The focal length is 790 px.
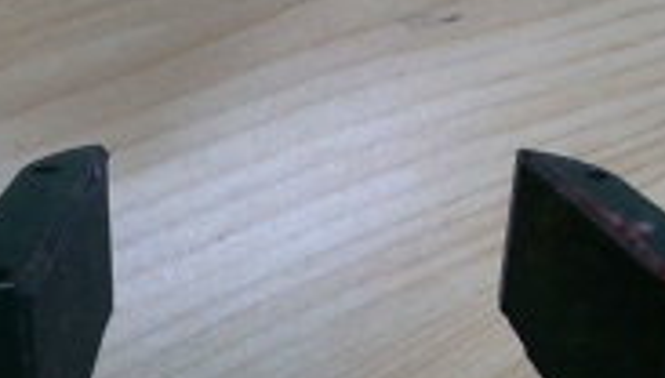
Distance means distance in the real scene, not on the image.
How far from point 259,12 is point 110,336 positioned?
0.09 meters

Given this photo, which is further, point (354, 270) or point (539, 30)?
point (539, 30)

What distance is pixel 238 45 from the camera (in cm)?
18.4

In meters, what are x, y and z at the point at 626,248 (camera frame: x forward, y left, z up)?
(0.082, -0.029, -0.006)

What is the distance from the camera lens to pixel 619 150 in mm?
209

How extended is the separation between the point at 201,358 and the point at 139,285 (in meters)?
0.02

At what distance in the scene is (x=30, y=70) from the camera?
161 millimetres

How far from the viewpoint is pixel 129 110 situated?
0.16 metres

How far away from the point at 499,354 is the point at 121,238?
0.258ft

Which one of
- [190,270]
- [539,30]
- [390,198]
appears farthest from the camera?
[539,30]

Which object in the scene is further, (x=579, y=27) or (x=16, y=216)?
(x=579, y=27)

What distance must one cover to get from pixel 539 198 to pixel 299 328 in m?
0.07

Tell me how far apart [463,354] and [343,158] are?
4.9cm

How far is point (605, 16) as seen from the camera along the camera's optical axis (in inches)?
9.37

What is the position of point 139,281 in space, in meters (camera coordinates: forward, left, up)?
(0.145, 0.036, -0.017)

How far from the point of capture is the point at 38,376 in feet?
0.23

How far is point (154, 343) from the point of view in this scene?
0.14 meters

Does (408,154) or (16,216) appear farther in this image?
(408,154)

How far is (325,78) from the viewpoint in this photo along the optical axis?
0.19 meters

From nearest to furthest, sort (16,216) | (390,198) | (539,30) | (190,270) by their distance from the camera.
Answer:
(16,216) → (190,270) → (390,198) → (539,30)

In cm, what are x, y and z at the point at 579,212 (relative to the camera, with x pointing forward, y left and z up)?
(9.0, -2.6, -0.3)

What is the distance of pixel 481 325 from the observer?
16.6 centimetres

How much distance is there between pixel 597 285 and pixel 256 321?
7.7cm
